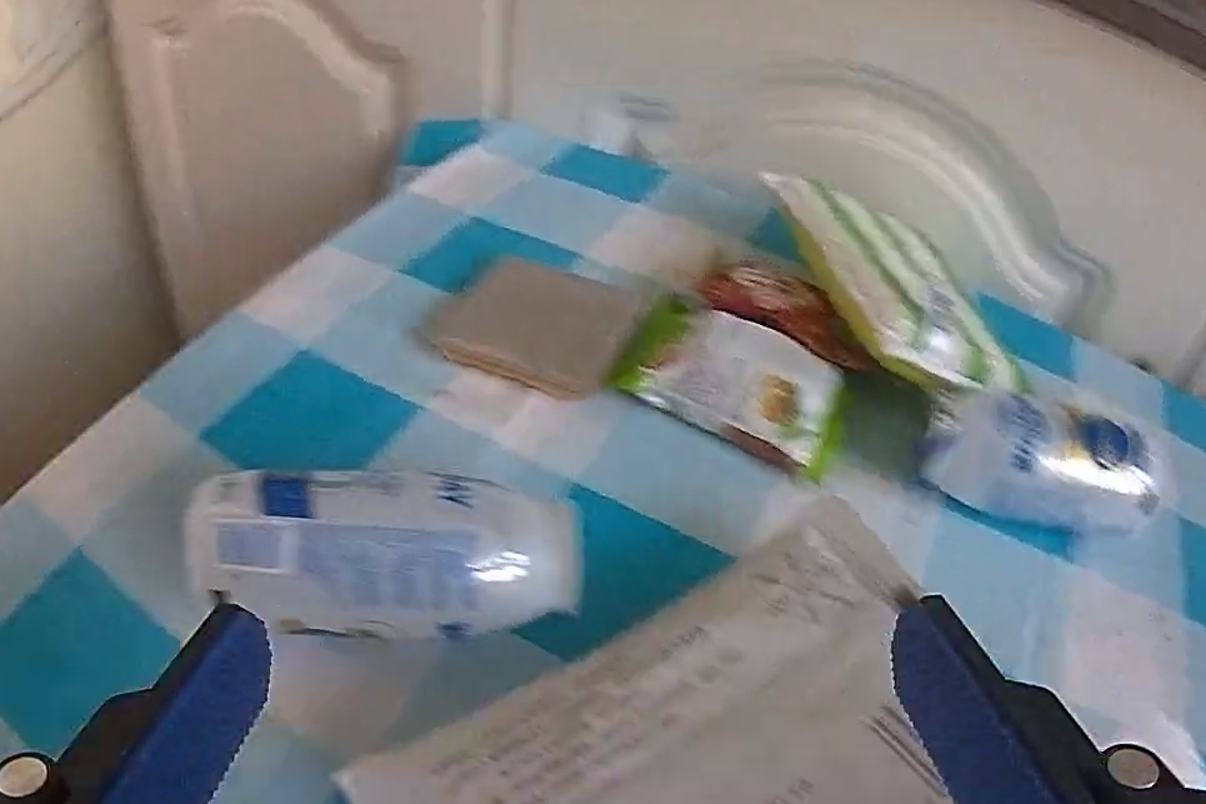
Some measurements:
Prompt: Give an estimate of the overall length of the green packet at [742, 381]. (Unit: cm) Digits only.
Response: 7.9

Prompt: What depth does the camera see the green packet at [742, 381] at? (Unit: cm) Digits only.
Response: 24.9

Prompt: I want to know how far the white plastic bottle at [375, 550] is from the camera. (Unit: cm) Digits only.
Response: 16.6

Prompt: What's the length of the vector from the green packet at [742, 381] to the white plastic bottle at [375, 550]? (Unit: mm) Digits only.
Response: 135

